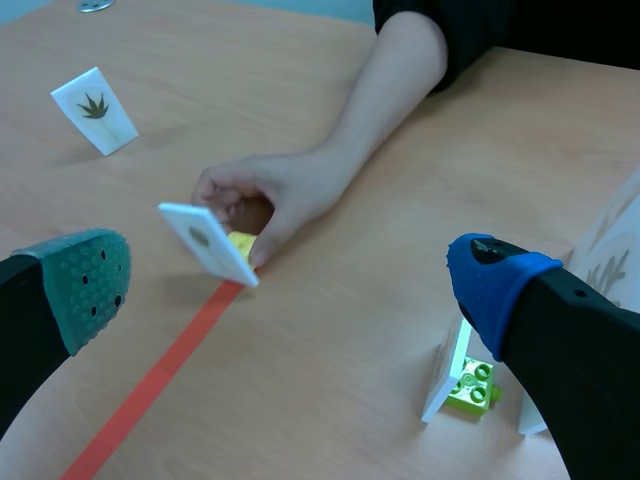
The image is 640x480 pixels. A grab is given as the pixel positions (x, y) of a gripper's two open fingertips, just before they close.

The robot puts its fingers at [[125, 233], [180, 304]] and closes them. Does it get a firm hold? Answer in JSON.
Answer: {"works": false, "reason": "misses"}

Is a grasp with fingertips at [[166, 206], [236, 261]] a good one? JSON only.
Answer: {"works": true}

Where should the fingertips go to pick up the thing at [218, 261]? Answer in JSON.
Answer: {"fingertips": [[186, 257], [212, 210]]}

